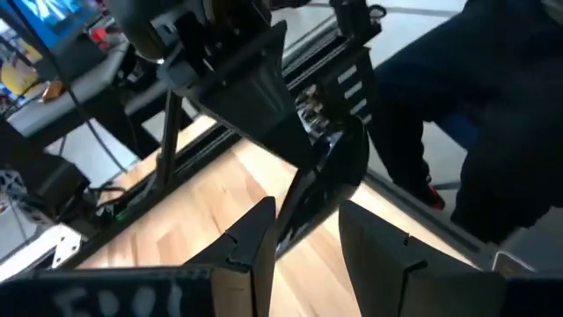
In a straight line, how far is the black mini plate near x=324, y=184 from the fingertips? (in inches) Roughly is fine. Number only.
2

